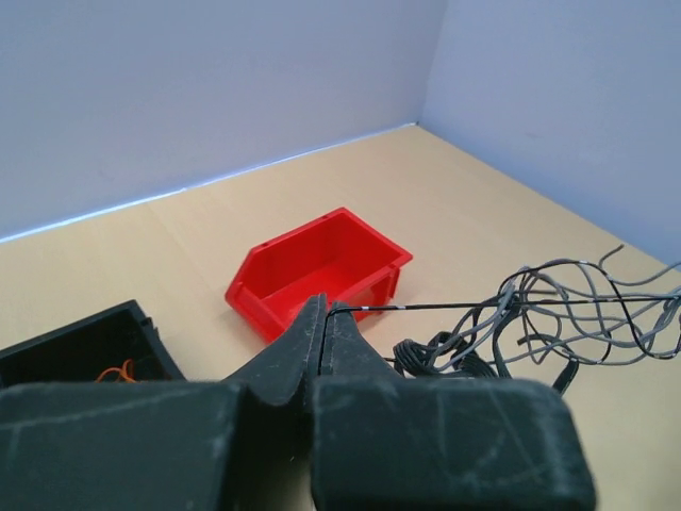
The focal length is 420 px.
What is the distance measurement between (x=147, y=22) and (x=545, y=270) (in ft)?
2.035

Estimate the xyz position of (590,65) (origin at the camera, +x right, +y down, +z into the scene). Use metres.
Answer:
(0.393, -0.313, 0.657)

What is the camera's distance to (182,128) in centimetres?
60.6

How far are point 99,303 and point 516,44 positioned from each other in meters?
0.771

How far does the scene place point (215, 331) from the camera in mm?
465

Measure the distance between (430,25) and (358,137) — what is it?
25.2cm

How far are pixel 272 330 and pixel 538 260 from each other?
41.8cm

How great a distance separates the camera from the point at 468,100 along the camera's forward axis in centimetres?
83.9

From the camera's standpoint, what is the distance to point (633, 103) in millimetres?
632

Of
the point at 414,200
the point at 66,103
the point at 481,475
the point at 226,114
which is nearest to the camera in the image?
the point at 481,475

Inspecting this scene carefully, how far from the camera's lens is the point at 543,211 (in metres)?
0.719

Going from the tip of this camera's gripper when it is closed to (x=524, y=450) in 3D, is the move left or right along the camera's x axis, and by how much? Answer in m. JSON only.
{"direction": "right", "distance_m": 0.019}

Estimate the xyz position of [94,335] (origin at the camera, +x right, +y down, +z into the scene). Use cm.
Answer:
(-22.4, 6.7, 37.1)

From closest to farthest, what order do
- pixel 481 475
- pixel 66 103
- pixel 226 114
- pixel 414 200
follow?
pixel 481 475, pixel 66 103, pixel 226 114, pixel 414 200

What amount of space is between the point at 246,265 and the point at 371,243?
0.151m

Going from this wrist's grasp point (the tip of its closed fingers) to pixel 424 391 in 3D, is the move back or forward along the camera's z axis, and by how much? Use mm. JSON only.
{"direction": "back", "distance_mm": 116}

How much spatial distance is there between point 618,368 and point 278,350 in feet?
1.724

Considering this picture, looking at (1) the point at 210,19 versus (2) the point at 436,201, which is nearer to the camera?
(1) the point at 210,19

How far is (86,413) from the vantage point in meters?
0.032

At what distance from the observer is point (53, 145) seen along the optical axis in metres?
0.513

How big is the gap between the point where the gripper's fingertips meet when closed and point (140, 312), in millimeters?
294

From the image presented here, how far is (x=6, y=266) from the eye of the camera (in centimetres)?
50.2

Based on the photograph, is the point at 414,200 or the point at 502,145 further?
the point at 502,145

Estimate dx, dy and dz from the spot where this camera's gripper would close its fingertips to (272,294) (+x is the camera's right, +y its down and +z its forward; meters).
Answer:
(-0.080, 0.024, 0.360)

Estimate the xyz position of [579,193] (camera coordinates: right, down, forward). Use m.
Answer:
(0.421, -0.122, 0.737)

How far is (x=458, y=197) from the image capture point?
2.370 ft
